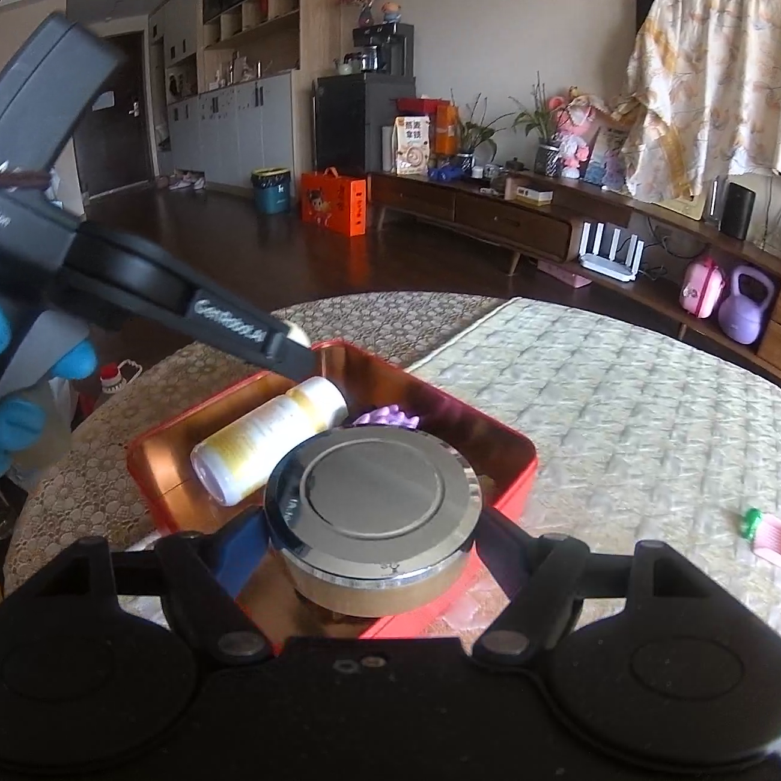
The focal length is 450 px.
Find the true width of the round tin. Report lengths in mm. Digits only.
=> 56
